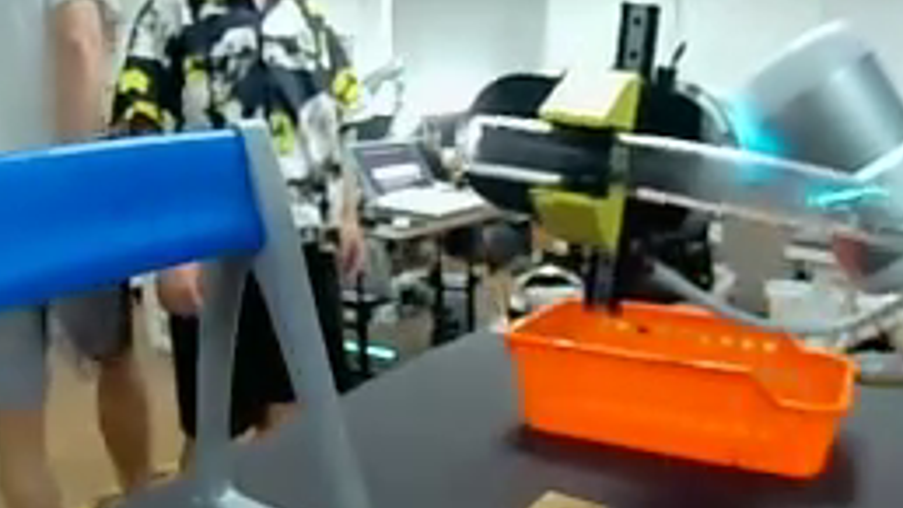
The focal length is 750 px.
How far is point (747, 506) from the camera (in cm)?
52.8
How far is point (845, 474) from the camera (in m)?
0.571
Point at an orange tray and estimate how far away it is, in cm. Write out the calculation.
Pixel: (687, 383)
Opposite edges: (513, 349), (842, 415)
Size in the image = sqrt((842 - 513)**2 + (415 - 349)**2) = 336 px
Real size ~ 27.6 cm
Distance = focal length * real size / size in the image = 750 * 27.6 / 336 = 61.6 cm
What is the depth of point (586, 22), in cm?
546.3
